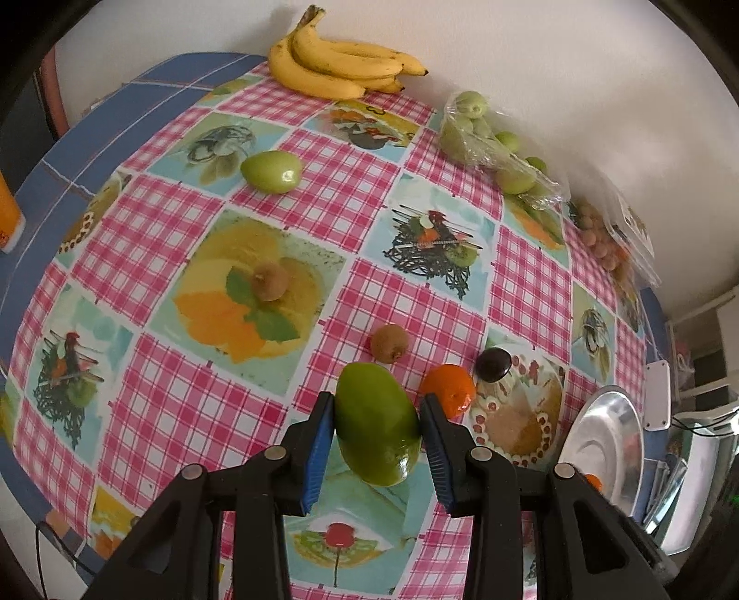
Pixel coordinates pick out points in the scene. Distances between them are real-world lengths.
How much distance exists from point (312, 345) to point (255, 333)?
40mm

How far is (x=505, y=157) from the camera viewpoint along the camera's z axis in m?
0.249

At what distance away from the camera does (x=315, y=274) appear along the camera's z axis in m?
0.203

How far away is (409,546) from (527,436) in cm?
13.7

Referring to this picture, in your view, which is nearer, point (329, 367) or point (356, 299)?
point (329, 367)

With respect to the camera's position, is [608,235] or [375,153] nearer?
[375,153]

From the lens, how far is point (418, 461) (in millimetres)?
183

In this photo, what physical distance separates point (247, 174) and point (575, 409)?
15.10 inches

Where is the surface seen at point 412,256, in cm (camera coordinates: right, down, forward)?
(3.2, -5.7, 23.2)

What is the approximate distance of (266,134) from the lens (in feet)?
0.762

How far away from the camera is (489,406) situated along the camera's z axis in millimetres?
211

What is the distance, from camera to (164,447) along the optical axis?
0.444ft

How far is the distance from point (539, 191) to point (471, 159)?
0.090 meters

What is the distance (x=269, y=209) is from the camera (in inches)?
8.23

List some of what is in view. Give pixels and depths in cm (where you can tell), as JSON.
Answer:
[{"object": "crinkled clear plastic bag", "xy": [489, 147]}, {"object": "kiwis", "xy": [390, 342], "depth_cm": 17.9}, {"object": "green mango", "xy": [377, 424], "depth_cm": 10.3}]

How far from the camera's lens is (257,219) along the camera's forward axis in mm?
203

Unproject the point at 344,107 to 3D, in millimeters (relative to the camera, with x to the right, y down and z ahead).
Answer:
(-38, -274, 281)

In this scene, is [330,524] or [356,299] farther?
[356,299]
